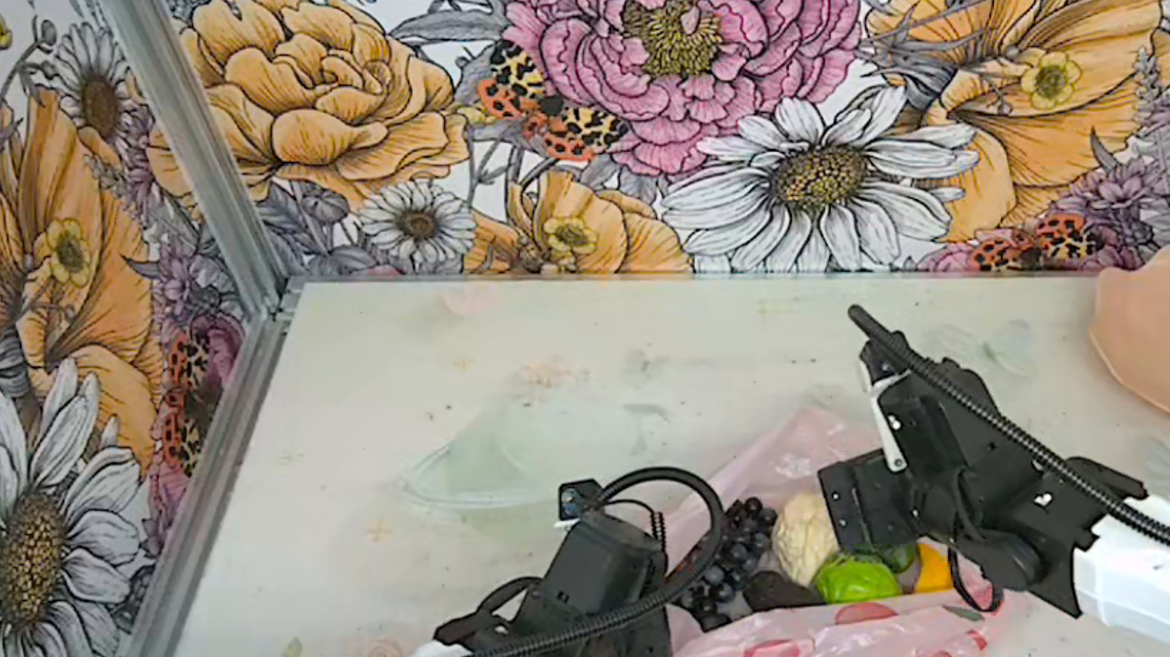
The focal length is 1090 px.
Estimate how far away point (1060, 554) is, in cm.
59.6
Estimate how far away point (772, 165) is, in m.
1.159
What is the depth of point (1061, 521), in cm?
60.2
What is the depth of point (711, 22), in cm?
103.7
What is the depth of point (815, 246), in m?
1.254
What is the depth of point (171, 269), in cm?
108.9
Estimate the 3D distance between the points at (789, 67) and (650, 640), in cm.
57.8
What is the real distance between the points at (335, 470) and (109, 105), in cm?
38.8
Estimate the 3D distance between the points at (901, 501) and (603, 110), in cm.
55.8
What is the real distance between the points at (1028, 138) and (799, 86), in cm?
24.9
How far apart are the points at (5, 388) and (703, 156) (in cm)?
66.1
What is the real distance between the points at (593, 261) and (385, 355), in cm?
25.6
